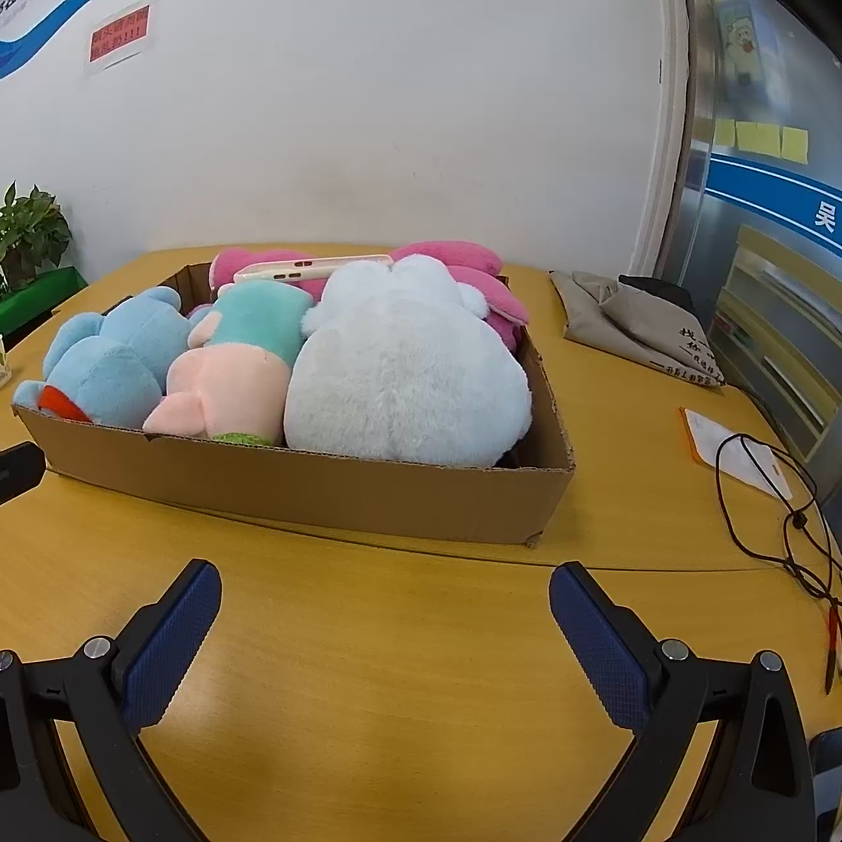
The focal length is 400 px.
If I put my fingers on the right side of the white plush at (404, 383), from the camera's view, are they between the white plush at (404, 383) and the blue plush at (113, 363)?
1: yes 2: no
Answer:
2
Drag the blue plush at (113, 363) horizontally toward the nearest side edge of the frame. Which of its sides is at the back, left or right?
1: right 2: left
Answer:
1
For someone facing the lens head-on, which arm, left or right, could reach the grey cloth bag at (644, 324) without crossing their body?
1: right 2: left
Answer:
2
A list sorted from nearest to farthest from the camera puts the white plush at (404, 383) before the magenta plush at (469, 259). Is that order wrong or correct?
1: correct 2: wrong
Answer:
1
